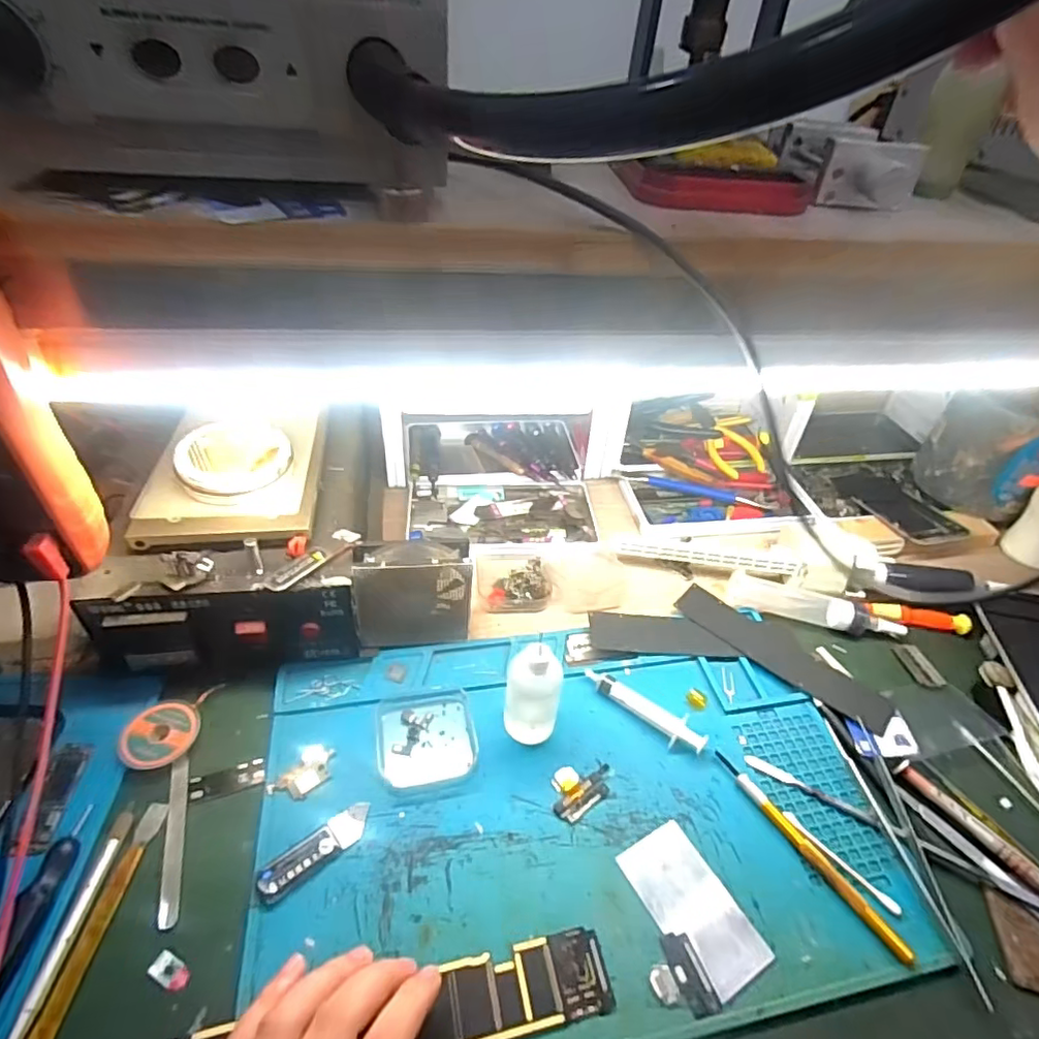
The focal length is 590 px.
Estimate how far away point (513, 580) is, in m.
0.489
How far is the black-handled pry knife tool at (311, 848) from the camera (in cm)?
33.4
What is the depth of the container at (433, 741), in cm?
39.4
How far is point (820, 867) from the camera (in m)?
0.352
